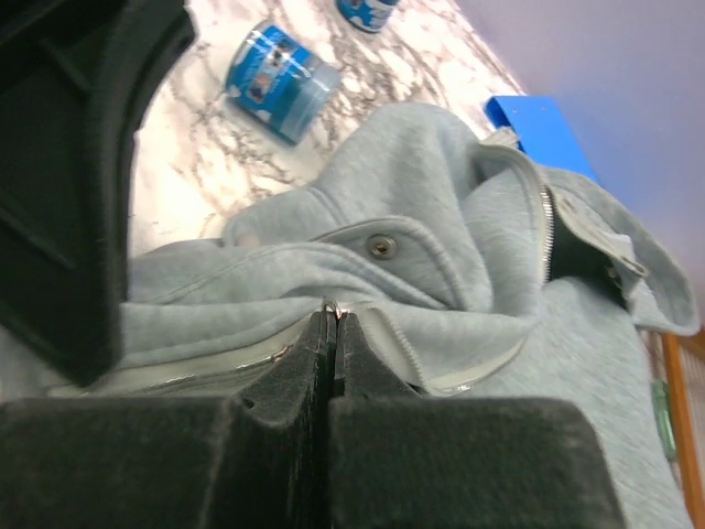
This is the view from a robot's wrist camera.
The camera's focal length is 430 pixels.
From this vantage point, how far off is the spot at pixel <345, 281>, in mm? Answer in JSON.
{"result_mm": 172}
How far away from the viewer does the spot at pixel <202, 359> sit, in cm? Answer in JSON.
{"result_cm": 14.7}
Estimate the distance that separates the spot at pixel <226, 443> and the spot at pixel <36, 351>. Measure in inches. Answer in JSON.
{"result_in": 4.8}
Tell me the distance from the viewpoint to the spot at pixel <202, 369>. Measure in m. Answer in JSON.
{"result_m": 0.147}
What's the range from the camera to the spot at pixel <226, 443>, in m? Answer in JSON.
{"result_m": 0.034}
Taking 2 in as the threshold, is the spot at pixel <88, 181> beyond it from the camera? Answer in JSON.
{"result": true}
